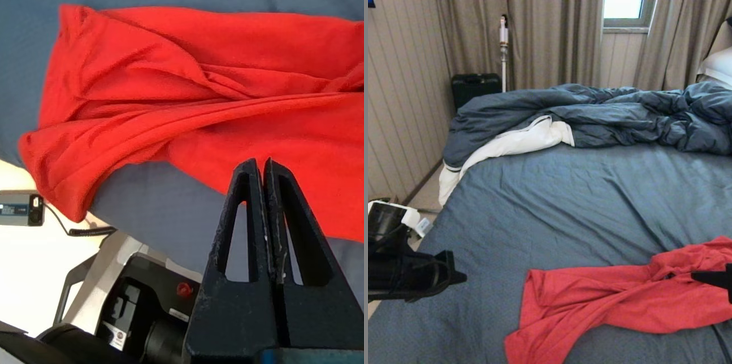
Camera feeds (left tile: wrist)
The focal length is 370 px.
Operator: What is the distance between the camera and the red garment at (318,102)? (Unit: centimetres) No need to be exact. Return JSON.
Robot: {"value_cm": 23}
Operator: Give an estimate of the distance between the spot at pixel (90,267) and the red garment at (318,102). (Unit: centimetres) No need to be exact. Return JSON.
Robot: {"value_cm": 68}
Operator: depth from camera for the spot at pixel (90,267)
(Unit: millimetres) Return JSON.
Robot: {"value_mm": 807}
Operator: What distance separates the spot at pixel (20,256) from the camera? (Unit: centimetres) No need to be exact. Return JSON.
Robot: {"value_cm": 134}
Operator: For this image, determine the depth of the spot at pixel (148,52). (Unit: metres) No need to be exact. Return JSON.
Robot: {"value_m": 0.32}
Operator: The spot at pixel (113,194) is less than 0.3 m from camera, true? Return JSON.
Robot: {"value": false}
